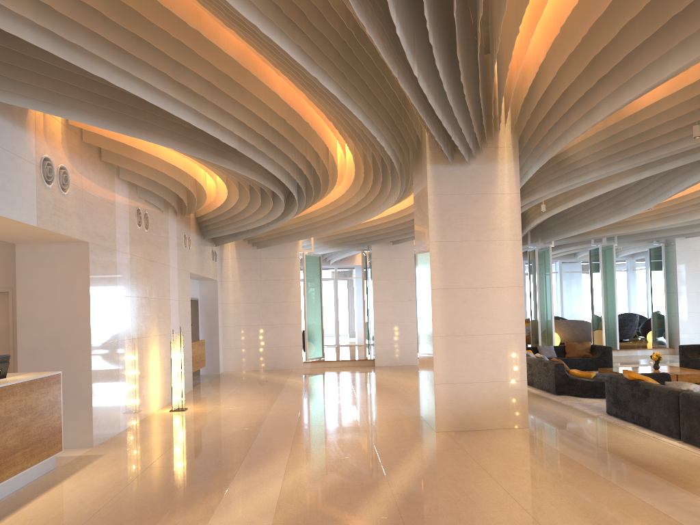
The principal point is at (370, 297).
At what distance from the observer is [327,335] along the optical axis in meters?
25.1

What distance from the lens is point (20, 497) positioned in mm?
5568

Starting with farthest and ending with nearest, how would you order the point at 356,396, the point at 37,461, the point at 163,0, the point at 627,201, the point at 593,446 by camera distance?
the point at 627,201
the point at 356,396
the point at 593,446
the point at 37,461
the point at 163,0

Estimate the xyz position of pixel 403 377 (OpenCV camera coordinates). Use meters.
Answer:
(0.79, 1.91, 14.60)

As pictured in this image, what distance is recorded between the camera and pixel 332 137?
8.95 meters

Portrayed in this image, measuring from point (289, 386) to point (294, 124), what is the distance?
24.3ft

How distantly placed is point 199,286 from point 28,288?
9.27 m

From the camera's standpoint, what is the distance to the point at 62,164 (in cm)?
695

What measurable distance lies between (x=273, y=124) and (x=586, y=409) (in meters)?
6.14

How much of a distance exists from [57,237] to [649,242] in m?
17.7

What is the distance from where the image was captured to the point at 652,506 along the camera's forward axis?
15.7ft

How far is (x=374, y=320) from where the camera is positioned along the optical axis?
17534 millimetres

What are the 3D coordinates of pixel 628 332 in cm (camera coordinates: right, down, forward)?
(921, 125, 2167)

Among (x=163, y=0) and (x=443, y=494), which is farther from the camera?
(x=443, y=494)

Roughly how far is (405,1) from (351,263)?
20.2 metres

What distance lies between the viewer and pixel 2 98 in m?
5.18

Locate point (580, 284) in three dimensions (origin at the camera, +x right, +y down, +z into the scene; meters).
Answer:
(8.98, -0.58, 25.95)

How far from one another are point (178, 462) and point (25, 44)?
4.35 metres

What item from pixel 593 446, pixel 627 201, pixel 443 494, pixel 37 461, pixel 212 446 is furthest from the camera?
pixel 627 201

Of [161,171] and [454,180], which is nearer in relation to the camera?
[454,180]

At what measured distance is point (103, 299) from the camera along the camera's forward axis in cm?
814

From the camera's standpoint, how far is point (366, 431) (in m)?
8.12
